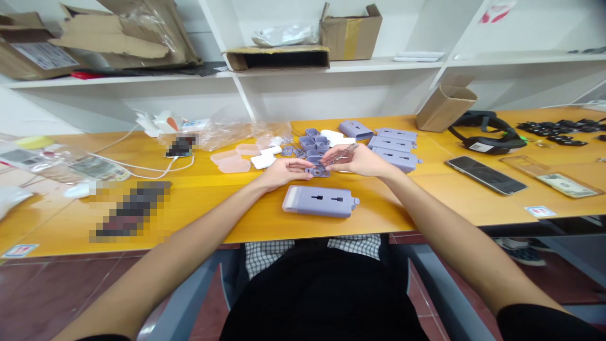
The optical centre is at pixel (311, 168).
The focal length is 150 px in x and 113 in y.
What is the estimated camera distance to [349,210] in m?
0.29

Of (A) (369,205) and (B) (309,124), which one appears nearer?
(A) (369,205)

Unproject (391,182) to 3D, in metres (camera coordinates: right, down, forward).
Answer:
(0.149, 0.034, 0.283)

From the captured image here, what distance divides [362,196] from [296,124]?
42.9 cm

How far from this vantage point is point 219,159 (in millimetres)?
435

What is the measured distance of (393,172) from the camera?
11.08 inches

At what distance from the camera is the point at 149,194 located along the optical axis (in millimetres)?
376

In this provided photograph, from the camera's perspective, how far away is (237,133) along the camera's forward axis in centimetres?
53.9

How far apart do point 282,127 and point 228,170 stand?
0.27 metres

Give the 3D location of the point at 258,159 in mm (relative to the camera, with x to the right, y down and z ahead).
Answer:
(-151, -34, 430)

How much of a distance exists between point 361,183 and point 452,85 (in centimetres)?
58.3

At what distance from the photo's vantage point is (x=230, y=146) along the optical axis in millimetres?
509

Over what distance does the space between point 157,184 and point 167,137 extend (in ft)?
1.07

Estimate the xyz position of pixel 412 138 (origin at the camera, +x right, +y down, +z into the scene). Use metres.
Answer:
(0.315, -0.125, 0.474)

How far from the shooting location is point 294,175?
0.34 meters

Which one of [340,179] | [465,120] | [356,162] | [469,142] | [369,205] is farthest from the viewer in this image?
[465,120]

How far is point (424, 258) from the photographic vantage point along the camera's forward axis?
344mm

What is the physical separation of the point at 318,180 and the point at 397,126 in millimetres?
479

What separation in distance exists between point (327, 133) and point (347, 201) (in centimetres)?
32.9

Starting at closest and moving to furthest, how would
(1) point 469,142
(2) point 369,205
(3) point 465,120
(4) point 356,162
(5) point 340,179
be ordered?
(4) point 356,162 < (2) point 369,205 < (5) point 340,179 < (1) point 469,142 < (3) point 465,120

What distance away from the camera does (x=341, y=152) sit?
1.016 feet

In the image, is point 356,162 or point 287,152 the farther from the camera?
point 287,152

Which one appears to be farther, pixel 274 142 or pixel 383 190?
pixel 274 142
